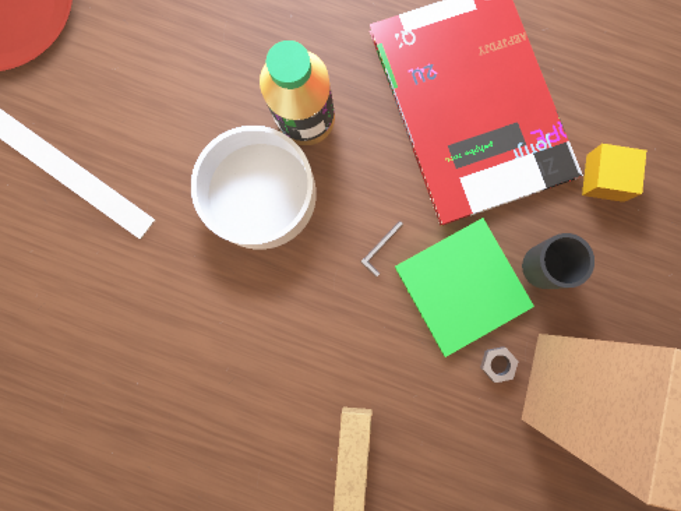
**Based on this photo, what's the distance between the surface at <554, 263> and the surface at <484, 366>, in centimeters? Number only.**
10.6

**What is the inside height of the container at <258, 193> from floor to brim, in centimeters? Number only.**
3.8

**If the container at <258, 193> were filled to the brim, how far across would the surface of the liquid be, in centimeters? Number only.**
8.8

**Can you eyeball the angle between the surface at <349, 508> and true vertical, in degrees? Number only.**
90

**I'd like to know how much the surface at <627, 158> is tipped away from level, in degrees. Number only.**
0

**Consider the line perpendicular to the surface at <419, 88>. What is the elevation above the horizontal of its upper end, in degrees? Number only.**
90

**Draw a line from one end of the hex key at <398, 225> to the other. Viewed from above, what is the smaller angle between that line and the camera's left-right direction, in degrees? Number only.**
46

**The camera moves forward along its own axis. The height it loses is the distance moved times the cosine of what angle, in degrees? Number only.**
6

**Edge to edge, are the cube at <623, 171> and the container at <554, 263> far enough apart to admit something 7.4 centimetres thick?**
nope

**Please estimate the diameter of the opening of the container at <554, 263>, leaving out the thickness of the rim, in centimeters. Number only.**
3.5

